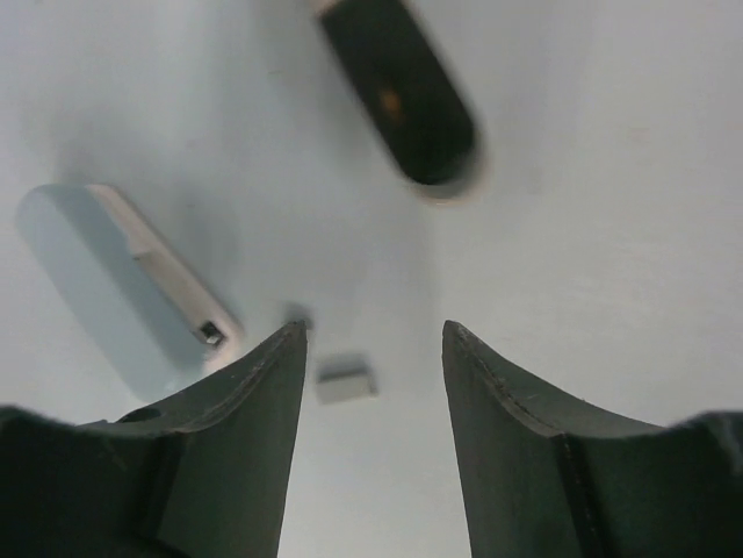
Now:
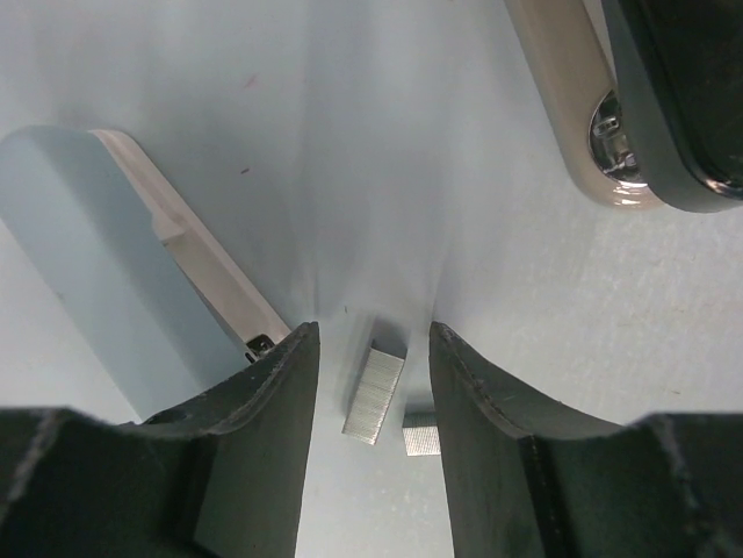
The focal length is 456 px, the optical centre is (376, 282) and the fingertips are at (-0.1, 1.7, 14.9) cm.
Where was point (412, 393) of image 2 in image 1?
[325, 357]
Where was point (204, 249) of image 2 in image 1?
[166, 262]
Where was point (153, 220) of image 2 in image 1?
[127, 242]
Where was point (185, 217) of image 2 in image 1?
[150, 241]
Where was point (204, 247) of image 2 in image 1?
[166, 261]
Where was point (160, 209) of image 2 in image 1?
[132, 236]
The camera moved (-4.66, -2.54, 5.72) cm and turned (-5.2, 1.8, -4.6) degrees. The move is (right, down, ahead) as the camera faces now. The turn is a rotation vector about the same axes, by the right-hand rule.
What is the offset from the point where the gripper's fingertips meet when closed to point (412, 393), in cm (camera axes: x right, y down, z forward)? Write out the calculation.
Same point in image 1: (325, 357)
Lens distortion: small
Corrected for the turn = (325, 357) rotated by (5.2, -1.8, 4.6) degrees = (307, 310)
Parallax in x = 307 - 412 = -105 px
Pixels from centre = 307 - 376 = -69 px
Depth = (focal length * move right - pixels from centre * move ahead) / parallax = (456 * (-4.66) - (-69) * 5.72) / (-105) = (-2124.96 - (-394.68)) / (-105) = -1730.28 / (-105) = 16.5 cm
Right of the camera = (x - centre x) * depth / focal length = (412 - 376) * 16.5 / 456 = 1.3 cm
Down from the camera = (y - centre y) * depth / focal length = (393 - 282) * 16.5 / 456 = 4.0 cm
Offset = (right, down, depth) - fingertips = (1.3, 4.0, 16.5) - (-0.1, 1.7, 14.9) = (1.4, 2.3, 1.6) cm
If I closed now, would that point be between the fingertips? no
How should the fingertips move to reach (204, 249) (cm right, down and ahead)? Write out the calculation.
Same point in image 1: (166, 262)
Lens distortion: small
Corrected for the turn = (166, 262) rotated by (5.2, -1.8, 4.6) degrees = (150, 202)
Parallax in x = 150 - 204 = -54 px
Pixels from centre = 150 - 376 = -226 px
Depth = (focal length * move right - pixels from centre * move ahead) / parallax = (456 * (-4.66) - (-226) * 5.72) / (-54) = (-2124.96 - (-1292.72)) / (-54) = -832.24 / (-54) = 15.4 cm
Right of the camera = (x - centre x) * depth / focal length = (204 - 376) * 15.4 / 456 = -5.8 cm
Down from the camera = (y - centre y) * depth / focal length = (249 - 282) * 15.4 / 456 = -1.1 cm
Offset = (right, down, depth) - fingertips = (-5.8, -1.1, 15.4) - (-0.1, 1.7, 14.9) = (-5.7, -2.8, 0.5) cm
If I closed now, would that point be between the fingertips? no
